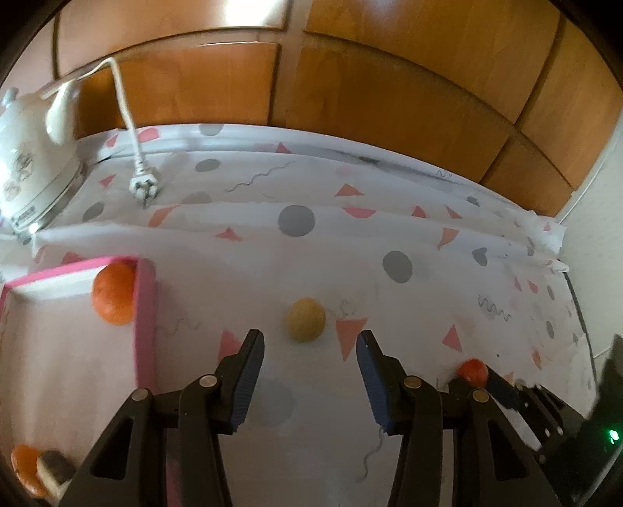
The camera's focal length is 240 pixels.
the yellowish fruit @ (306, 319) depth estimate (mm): 144
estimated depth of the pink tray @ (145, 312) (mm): 118
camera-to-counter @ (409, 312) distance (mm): 186
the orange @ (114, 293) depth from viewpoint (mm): 105
